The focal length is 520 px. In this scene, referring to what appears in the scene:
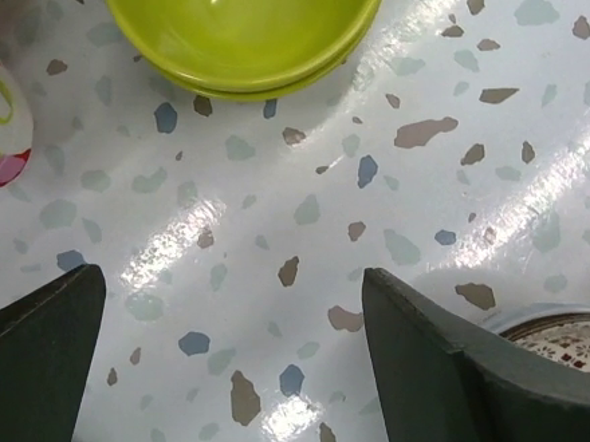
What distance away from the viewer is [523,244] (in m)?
0.256

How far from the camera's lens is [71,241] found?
0.863ft

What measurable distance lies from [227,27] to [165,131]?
6.3 cm

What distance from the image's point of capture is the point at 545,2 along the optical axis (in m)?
0.253

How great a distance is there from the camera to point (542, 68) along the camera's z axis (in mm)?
253

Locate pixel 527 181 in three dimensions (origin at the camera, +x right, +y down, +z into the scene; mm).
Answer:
(111, -19, 255)

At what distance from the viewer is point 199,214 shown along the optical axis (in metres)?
0.260

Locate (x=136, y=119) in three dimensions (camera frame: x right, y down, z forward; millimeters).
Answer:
(-81, -52, 260)

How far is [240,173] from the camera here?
0.259m

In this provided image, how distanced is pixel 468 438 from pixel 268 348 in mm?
187

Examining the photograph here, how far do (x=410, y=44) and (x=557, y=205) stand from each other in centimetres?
10.4

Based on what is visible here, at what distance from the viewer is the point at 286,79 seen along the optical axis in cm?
19.0

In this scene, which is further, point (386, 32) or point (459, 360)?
point (386, 32)

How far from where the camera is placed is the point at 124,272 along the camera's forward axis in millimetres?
262

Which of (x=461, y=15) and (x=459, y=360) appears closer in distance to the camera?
(x=459, y=360)

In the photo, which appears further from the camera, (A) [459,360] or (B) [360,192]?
(B) [360,192]

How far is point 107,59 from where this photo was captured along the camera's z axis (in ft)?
0.853

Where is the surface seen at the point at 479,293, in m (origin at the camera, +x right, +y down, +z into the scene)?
(0.087, 0.034, 0.257)

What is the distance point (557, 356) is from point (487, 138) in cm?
10.2

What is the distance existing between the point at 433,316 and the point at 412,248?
153mm

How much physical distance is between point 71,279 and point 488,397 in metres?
0.097
